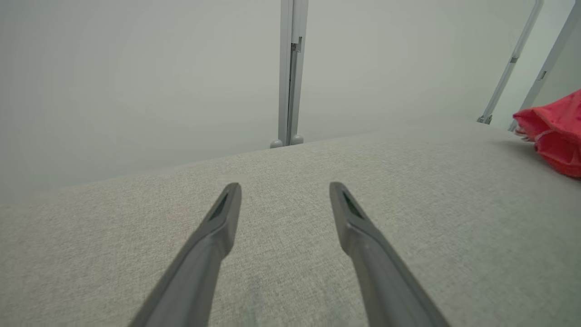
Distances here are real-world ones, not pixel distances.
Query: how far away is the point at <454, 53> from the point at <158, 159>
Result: 40.0 in
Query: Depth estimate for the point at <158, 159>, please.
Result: 21.4 in
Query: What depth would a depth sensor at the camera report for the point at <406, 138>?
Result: 15.5 in
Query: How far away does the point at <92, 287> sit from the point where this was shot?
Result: 5.5 in
